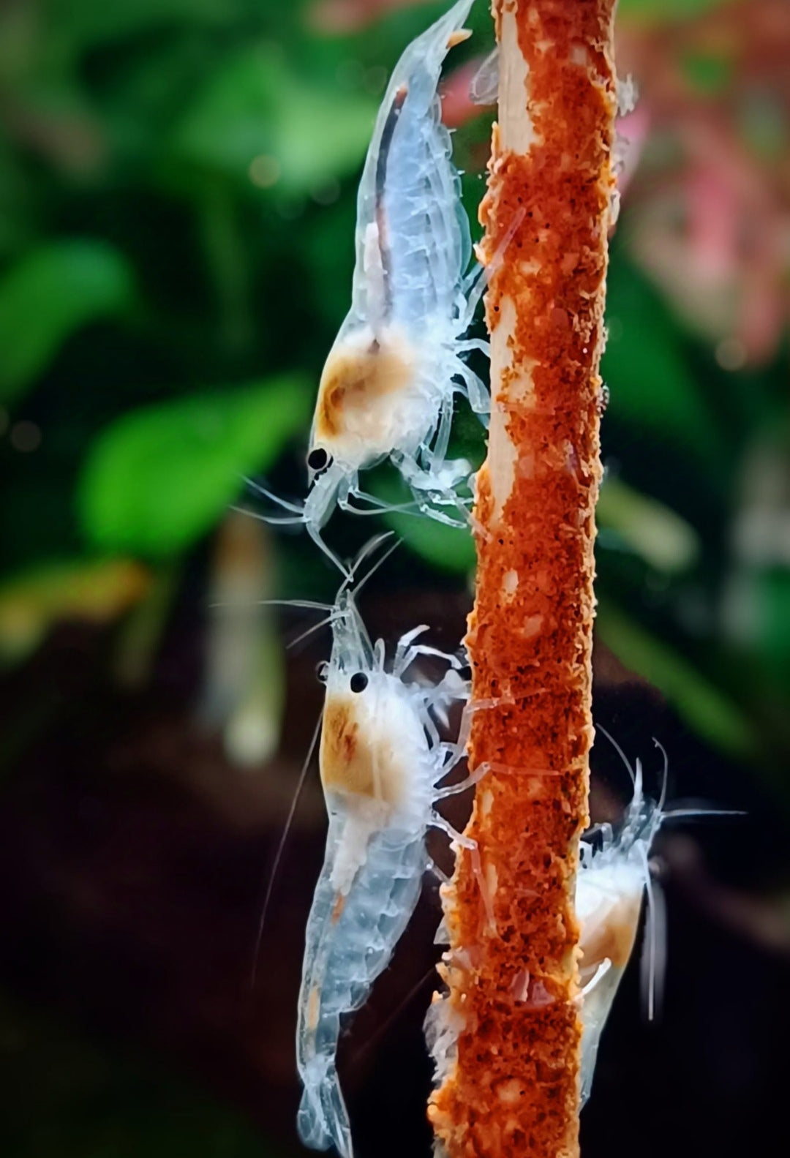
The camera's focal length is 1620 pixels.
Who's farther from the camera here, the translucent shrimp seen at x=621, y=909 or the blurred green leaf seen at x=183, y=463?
the blurred green leaf
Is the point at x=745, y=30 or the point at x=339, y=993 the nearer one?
It looks like the point at x=339, y=993 is nearer.
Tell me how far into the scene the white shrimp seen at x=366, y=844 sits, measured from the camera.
Roughly 6.8 centimetres.
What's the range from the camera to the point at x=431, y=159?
I'd estimate 6.5 centimetres.
